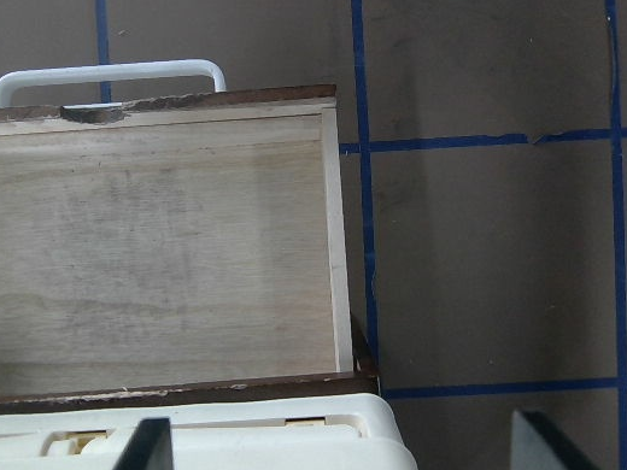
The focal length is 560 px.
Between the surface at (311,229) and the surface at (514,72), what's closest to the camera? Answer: surface at (311,229)
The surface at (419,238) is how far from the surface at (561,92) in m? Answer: 0.190
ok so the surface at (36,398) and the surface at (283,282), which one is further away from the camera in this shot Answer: surface at (283,282)
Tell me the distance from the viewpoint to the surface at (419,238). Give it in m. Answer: 0.535
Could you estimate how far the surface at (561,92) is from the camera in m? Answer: 0.528
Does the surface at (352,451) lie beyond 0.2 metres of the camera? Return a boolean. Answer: true
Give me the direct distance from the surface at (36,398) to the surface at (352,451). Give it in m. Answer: 0.197
